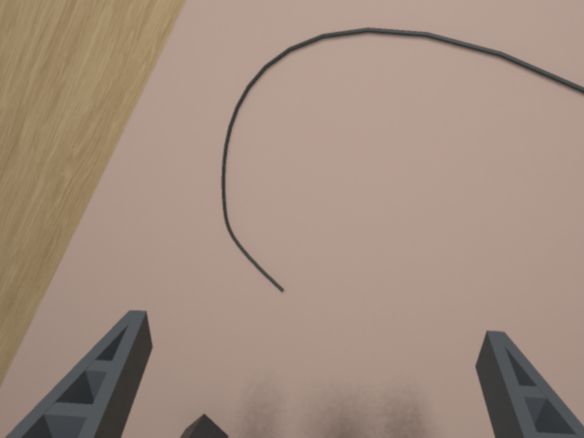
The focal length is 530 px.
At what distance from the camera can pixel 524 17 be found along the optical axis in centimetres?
31.1

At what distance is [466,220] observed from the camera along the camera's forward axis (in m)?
0.363

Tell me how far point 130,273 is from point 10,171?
1357mm

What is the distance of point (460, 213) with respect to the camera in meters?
0.362

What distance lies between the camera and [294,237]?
0.405m

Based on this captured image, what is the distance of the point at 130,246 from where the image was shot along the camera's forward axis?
452mm

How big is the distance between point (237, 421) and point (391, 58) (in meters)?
0.343

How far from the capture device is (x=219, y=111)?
1.268 feet

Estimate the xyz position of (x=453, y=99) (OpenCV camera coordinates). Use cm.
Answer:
(10.3, -7.7, 33.8)

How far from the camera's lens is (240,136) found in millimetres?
389

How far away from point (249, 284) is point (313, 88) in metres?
0.166

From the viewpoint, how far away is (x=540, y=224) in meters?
0.350

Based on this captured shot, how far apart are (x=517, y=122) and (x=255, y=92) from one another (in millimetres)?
175

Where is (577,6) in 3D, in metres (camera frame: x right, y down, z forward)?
(0.163, -0.121, 0.302)

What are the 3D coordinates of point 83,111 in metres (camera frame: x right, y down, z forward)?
(-0.572, -0.294, 1.460)

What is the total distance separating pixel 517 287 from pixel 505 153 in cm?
9.7

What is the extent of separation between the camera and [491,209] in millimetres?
356
